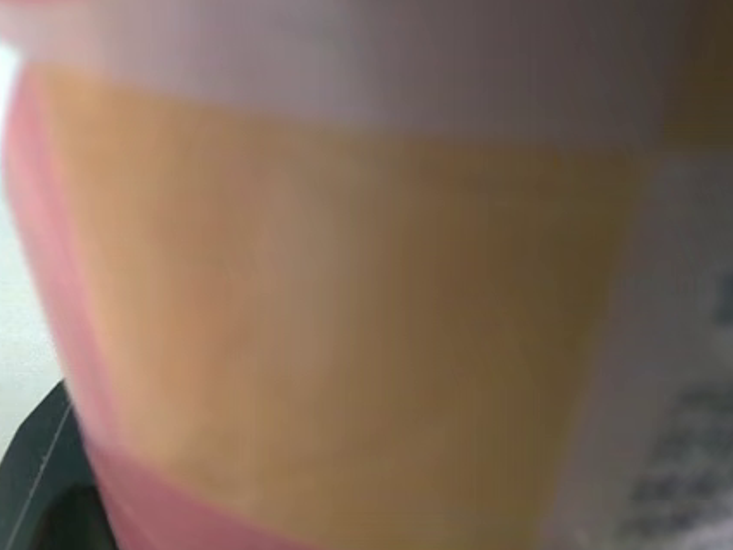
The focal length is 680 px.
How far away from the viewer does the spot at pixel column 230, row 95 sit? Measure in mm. Roughly 55 mm
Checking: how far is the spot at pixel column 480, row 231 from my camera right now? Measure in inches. Roughly 2.0 in
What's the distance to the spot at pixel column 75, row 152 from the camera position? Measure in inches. Roughly 2.5 in
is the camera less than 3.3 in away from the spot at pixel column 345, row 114 Yes
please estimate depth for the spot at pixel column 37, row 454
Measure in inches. Roughly 2.7 in
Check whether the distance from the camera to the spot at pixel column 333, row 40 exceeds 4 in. No
